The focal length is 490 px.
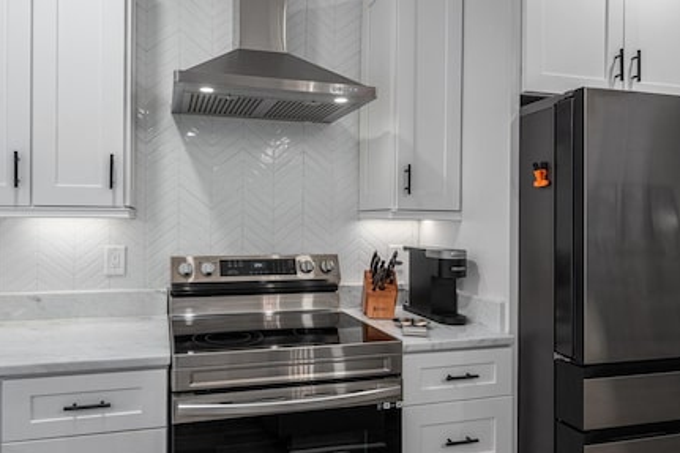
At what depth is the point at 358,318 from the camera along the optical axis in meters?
2.27

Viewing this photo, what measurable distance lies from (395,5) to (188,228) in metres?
1.38

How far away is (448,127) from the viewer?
2312 mm

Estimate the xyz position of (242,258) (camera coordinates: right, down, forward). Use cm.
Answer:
(-46, 15, 224)

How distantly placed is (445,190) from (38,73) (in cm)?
174

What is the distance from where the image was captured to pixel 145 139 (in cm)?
216

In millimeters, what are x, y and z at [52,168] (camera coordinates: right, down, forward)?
(-1073, -218, 1710)

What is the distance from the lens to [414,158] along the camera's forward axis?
2.30 metres

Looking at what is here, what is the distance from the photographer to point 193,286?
7.05 ft

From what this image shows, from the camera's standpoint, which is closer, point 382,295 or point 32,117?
point 32,117

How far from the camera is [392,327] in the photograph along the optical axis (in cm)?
212

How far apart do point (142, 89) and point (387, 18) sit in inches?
45.8

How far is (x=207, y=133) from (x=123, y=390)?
4.07 feet

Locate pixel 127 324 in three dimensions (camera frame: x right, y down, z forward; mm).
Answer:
(-896, 412, 1968)

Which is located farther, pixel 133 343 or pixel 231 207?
pixel 231 207

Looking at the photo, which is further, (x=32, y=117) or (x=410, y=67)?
(x=410, y=67)

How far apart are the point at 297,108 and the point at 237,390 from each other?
47.9 inches

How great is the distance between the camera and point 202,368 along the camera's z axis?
5.06 feet

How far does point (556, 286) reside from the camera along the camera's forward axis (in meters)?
1.88

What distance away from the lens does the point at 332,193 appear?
2.51 meters

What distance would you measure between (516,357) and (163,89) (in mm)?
1898
